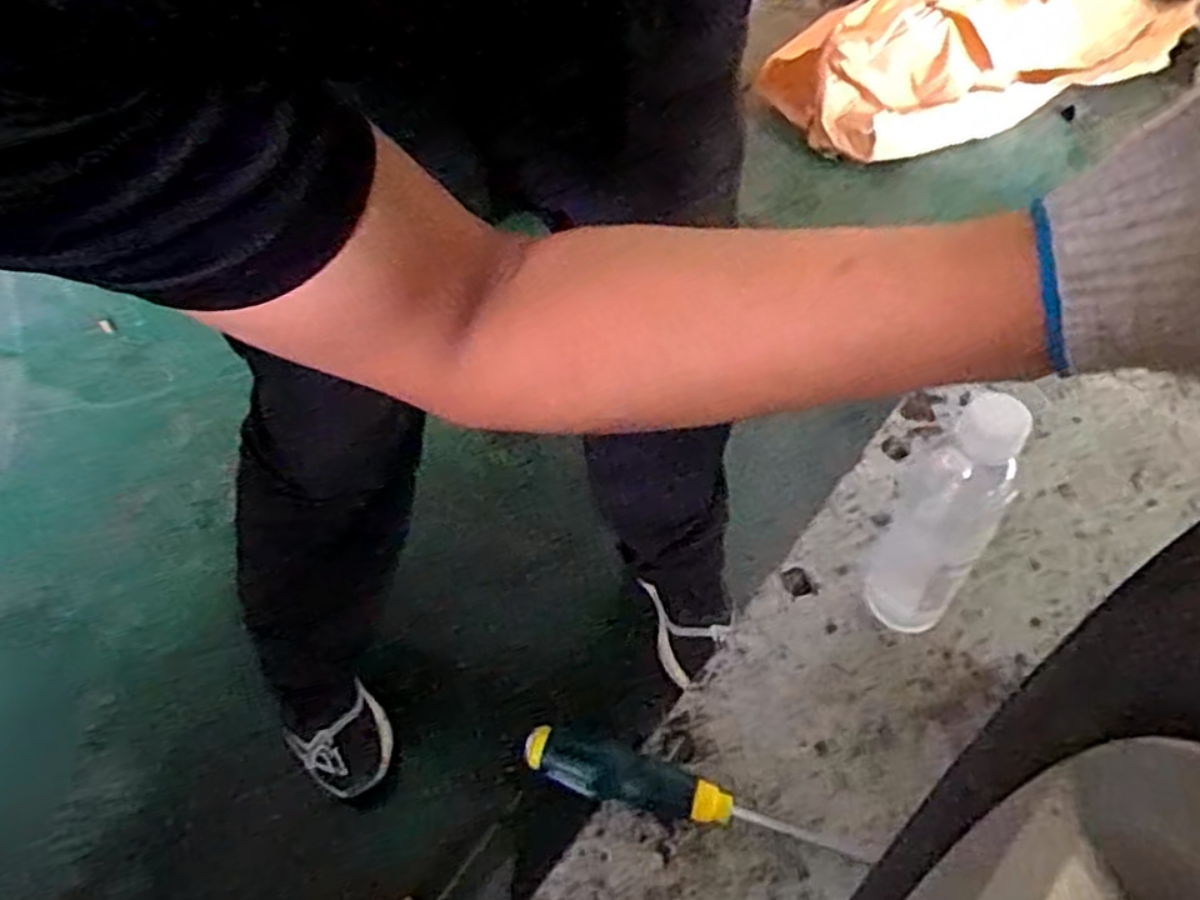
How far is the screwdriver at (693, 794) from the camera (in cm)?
52.2
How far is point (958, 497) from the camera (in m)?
0.491
